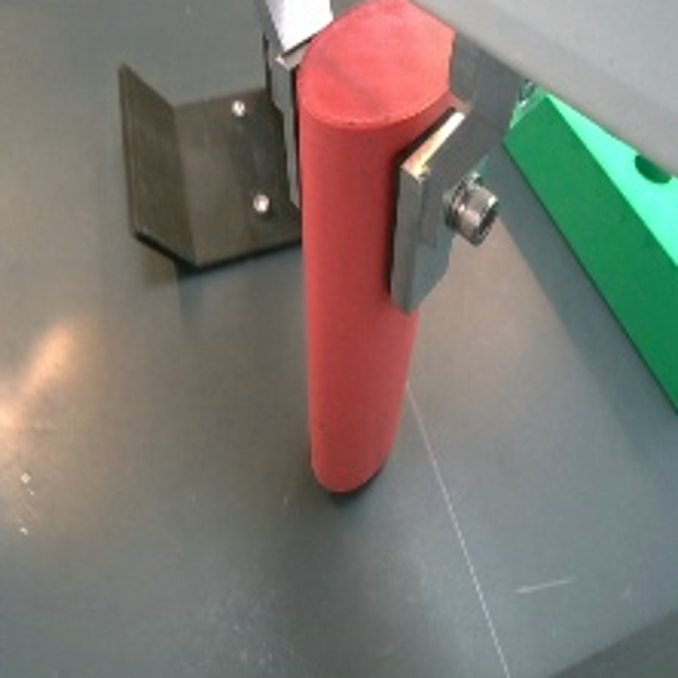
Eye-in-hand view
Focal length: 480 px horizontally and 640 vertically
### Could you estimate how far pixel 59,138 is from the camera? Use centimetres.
Roughly 33 cm.

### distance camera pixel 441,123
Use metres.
Roughly 0.12 m.

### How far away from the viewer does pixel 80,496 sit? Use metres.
Roughly 0.23 m.

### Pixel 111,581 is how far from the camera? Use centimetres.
Roughly 21 cm.

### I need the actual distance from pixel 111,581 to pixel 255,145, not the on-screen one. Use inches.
Roughly 9 in.

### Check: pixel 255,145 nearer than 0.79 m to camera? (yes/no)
Yes.

